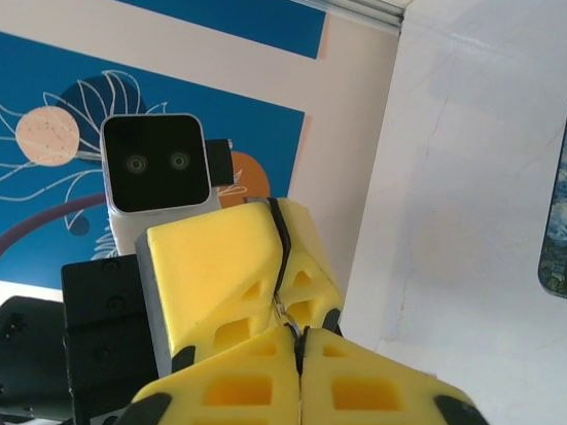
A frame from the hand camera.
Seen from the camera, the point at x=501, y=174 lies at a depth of 397 millimetres.
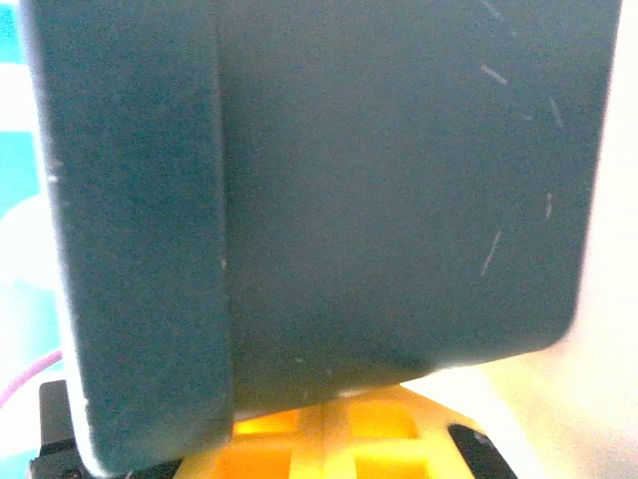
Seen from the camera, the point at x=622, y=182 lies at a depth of 59 millimetres.
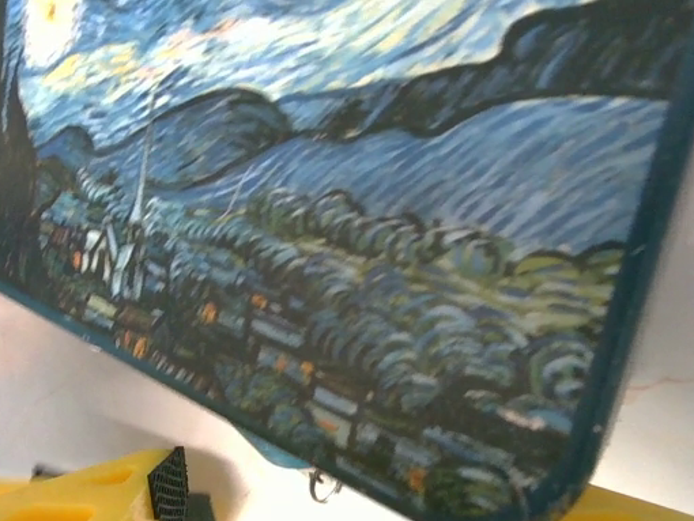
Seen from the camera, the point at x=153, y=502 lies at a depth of 75 millimetres.
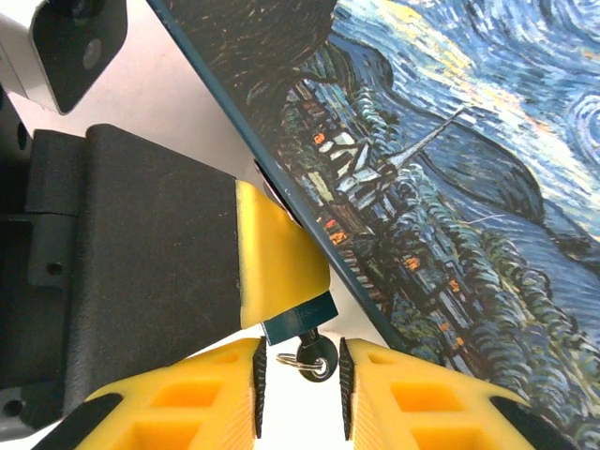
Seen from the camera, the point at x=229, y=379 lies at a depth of 70 millimetres.
